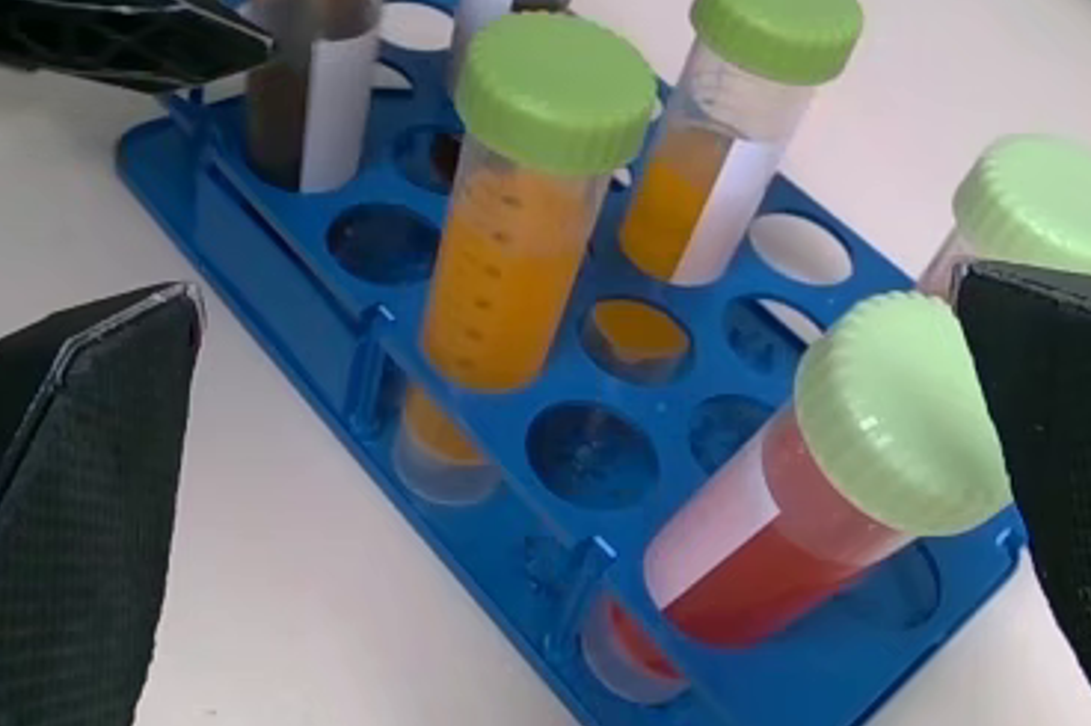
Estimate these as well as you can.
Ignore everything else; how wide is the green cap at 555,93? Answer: 3.2cm
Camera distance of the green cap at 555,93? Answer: 19.8cm
